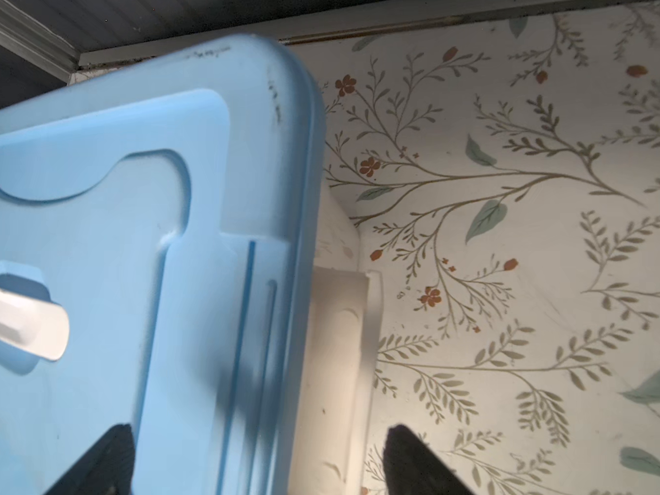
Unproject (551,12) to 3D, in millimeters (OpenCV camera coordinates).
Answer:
(144, -148, 264)

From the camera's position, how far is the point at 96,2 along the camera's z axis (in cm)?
38.3

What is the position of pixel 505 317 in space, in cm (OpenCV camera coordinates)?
(10.8, 4.3, 24.1)

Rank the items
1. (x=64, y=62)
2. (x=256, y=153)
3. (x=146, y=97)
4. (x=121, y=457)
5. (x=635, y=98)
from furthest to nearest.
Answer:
1. (x=64, y=62)
2. (x=635, y=98)
3. (x=146, y=97)
4. (x=256, y=153)
5. (x=121, y=457)

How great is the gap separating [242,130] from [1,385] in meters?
0.193

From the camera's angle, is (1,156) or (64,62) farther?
(64,62)

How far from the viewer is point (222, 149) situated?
113mm

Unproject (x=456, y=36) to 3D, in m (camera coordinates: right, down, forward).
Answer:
(0.090, -0.149, 0.279)

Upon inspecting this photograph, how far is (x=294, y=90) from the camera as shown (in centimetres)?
10.6

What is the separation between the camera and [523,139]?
0.833ft

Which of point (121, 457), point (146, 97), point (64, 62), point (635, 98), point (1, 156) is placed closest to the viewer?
point (121, 457)

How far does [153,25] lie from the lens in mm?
412

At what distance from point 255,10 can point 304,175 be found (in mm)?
350

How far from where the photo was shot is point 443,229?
0.856 ft

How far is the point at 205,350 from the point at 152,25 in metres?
0.485

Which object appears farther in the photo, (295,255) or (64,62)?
(64,62)

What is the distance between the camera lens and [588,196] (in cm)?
23.8

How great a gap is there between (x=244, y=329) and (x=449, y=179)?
0.211 meters

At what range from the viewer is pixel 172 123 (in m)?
0.124

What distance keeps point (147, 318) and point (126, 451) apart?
0.049m

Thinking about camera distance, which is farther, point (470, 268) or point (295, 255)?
point (470, 268)

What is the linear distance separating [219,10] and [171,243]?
36.9cm

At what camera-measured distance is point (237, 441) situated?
93mm
